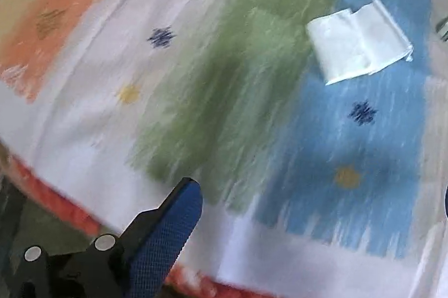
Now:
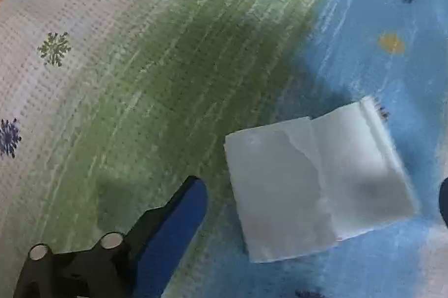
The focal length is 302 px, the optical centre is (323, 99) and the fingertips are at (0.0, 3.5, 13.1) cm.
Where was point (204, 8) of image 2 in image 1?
out of view
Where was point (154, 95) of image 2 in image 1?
[264, 9]
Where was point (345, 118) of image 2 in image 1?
[368, 10]
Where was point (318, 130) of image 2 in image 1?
[356, 16]
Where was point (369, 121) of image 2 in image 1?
[382, 13]
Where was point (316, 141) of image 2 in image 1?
[356, 21]
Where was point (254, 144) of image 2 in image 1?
[324, 23]
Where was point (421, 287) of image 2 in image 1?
[430, 110]
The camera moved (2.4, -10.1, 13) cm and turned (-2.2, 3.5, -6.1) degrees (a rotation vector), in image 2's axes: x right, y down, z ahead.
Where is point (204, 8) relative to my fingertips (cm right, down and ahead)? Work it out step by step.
Match in image 1: out of view, so can't triangulate
Depth ~ 16.8 cm
Right of the camera ~ -7.3 cm
Down from the camera ~ -5.5 cm
From the fingertips = (right, down, depth) - fingertips = (-7.3, -5.5, 16.8) - (0.0, 3.5, 13.1) = (-7.3, -9.0, 3.7) cm
Would the fingertips close on that exact spot? no
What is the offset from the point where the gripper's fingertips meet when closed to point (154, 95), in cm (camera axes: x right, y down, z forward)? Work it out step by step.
Match in image 1: (264, 9)
Lens distortion: too large to triangulate
Depth ~ 13.8 cm
Right of the camera ~ -8.7 cm
Down from the camera ~ -0.2 cm
From the fingertips = (right, down, depth) - fingertips = (-8.7, -0.2, 13.8) - (0.0, 3.5, 13.1) = (-8.7, -3.7, 0.7) cm
Would the fingertips close on that exact spot? no
